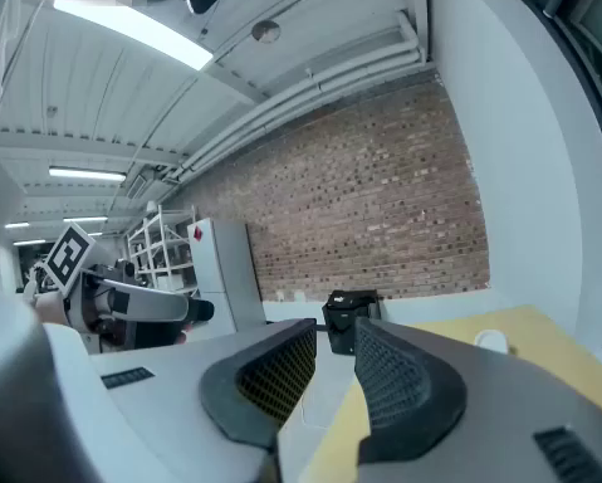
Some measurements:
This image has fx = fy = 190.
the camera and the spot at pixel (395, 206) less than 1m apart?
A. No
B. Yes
A
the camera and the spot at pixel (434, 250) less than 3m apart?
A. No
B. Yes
B
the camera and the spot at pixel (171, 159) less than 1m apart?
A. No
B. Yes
A
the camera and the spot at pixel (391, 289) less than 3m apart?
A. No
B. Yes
B
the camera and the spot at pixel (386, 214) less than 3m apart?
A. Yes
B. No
A
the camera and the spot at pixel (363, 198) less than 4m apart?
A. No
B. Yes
B
